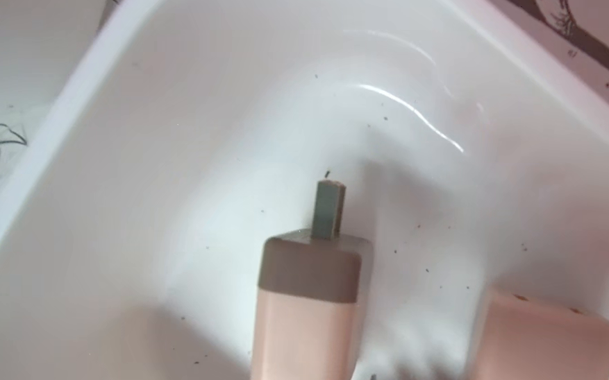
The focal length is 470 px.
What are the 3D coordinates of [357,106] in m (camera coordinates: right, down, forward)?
(0.019, -0.026, 0.163)

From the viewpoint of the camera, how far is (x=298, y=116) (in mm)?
167

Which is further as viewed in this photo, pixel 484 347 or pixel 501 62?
pixel 484 347

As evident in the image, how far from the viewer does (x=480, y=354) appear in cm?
12.5

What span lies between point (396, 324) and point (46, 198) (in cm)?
10.3

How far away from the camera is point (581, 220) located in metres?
0.14

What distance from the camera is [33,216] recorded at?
0.395 ft

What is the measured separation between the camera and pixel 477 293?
0.498ft

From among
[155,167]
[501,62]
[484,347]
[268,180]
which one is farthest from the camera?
[268,180]

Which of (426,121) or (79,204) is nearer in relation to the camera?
(79,204)

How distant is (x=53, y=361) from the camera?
143 millimetres

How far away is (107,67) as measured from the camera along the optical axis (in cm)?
11.2

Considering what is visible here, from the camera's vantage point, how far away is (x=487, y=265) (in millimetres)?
151

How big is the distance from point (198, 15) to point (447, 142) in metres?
0.08

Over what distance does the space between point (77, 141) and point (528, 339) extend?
0.12 metres

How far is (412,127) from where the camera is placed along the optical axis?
0.520 feet

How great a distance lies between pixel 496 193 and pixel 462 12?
7.2 cm

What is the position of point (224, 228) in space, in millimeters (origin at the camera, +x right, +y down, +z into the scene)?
(-26, 13, 175)

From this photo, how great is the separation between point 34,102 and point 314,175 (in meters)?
0.10

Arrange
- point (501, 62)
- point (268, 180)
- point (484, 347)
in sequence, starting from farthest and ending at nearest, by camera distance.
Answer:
point (268, 180), point (484, 347), point (501, 62)

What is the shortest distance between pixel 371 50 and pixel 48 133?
0.303ft

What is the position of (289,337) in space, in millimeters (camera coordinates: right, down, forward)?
(-3, 37, 127)
